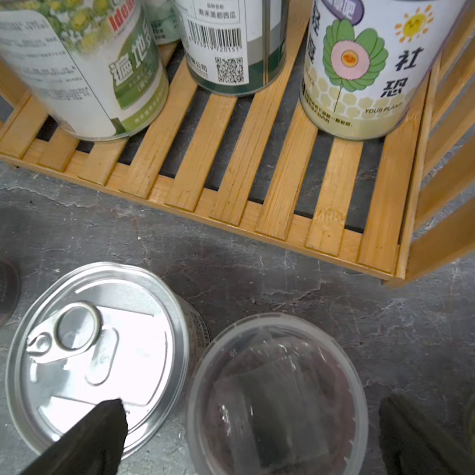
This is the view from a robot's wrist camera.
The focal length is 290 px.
| jaw alignment to the white-and-green labelled can @ (232, 31) | Left 1.2 cm / up 11.9 cm |
| distance camera to the white-and-green labelled can @ (232, 31) | 16.9 cm |
